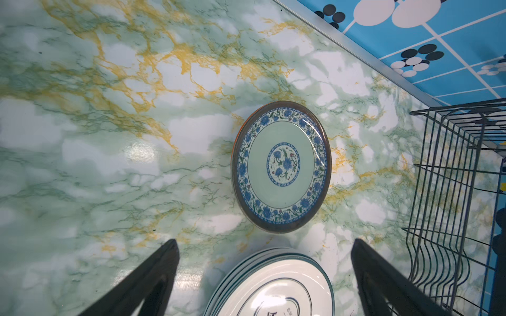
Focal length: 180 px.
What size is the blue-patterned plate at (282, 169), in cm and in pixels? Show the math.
Real size ≈ 15.0 cm
Edge pixels: (281, 101), (281, 232)
Size in pixels = 232 − 101 = 131 px
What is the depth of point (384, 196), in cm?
35.3
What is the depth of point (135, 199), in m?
0.20
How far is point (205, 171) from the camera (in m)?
0.22
